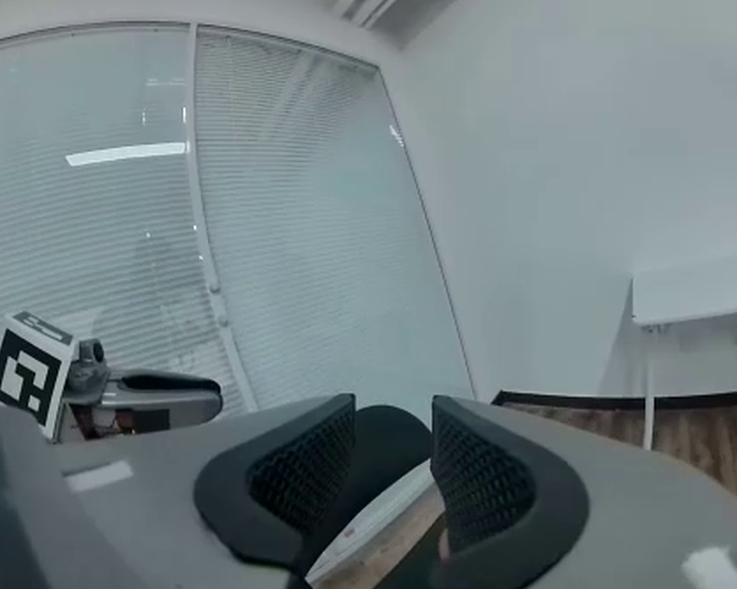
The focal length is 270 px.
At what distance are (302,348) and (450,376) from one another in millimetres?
797

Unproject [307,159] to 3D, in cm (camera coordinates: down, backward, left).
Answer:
(-52.4, -95.8, 24.8)

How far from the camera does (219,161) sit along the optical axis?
77.1 centimetres

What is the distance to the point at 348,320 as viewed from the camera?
3.269 ft

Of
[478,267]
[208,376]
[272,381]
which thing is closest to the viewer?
[208,376]

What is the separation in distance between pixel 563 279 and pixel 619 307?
30.1 cm

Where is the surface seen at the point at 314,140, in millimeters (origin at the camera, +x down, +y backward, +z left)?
(-628, -981, 233)

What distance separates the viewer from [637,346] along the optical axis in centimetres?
85.6

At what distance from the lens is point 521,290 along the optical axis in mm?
1278

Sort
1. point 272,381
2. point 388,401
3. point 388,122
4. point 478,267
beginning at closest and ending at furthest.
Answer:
1. point 272,381
2. point 388,401
3. point 388,122
4. point 478,267

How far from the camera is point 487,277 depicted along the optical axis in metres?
1.42

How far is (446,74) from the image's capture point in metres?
1.19

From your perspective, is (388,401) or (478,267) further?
(478,267)

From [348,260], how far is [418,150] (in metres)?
0.82

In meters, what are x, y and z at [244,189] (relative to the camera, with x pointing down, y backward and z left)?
(-0.344, -0.818, 0.424)

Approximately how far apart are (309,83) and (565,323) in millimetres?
1696

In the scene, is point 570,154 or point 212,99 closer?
point 212,99

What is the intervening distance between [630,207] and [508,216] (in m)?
0.59

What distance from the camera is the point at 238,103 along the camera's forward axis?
31.80 inches

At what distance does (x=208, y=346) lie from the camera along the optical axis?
0.72 meters

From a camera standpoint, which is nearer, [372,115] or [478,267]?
[372,115]

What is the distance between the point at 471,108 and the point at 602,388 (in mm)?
1662

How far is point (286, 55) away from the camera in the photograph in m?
0.92
